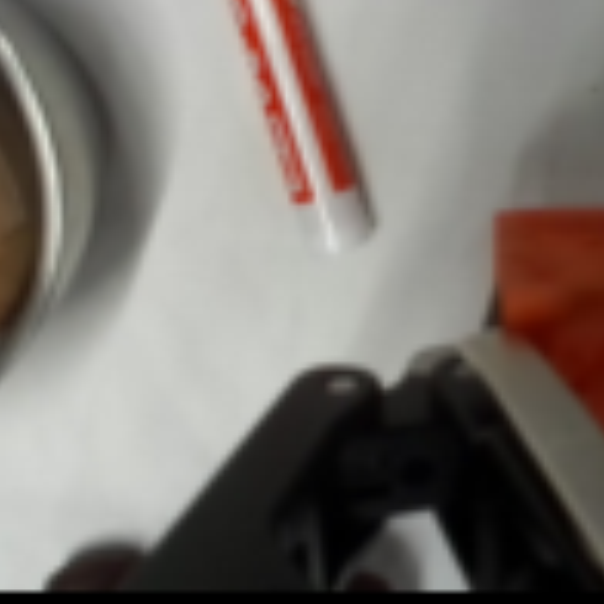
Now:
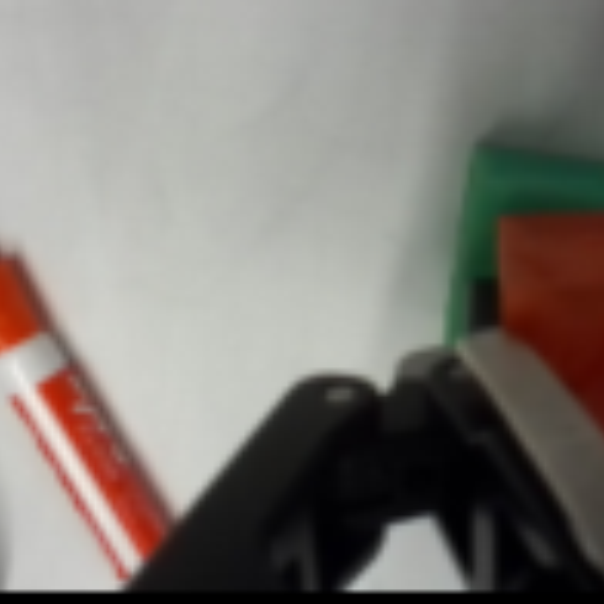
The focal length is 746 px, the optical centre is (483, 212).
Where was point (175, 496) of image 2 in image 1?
[360, 135]
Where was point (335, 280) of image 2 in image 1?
out of view
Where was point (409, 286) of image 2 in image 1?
out of view
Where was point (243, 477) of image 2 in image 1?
on the gripper
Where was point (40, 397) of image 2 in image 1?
out of view
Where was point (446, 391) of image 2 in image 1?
on the gripper
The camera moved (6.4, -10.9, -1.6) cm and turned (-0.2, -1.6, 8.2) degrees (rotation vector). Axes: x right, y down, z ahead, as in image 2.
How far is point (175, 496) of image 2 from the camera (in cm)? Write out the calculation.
In image 1: (360, 135)
Lens distortion: small
With the camera's turn undone = (360, 135) rotated by (0.2, 1.6, -8.2) degrees = (371, 149)
Disparity in y = 149 - 496 = -347 px
Pixels from centre = 149 - 212 = -63 px
Depth = (focal length * move down - pixels from centre * move ahead) / disparity = (746 * (-10.9) - (-63) * (-1.6)) / (-347) = (-8131.4 - 100.8) / (-347) = -8232.2 / (-347) = 23.7 cm
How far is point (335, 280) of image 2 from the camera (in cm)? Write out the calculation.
In image 1: out of view, so can't triangulate
Depth by eye: about 22.0 cm
